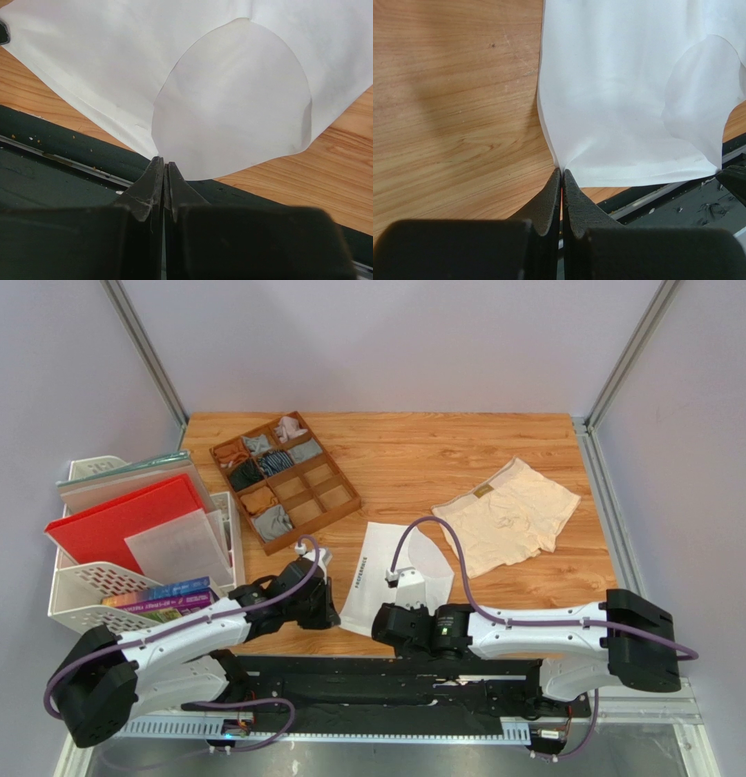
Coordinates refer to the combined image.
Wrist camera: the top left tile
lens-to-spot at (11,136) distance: 214 millimetres
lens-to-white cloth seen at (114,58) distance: 177 millimetres
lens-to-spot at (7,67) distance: 186 millimetres
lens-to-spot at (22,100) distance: 194 millimetres
